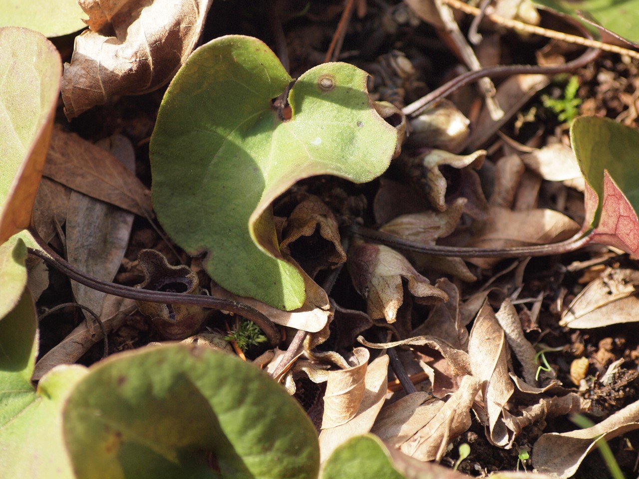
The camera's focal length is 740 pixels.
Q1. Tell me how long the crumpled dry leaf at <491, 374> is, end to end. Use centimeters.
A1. 3.7 centimeters

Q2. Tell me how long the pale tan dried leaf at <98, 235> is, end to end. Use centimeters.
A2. 5.0 centimeters

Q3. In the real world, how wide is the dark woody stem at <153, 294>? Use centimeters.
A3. 0.3 centimeters

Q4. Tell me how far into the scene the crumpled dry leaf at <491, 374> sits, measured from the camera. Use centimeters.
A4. 18.8 centimeters

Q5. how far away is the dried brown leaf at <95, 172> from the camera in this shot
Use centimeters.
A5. 20.4 centimeters

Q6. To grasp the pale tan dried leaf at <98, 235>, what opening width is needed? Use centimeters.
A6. 1.7 centimeters

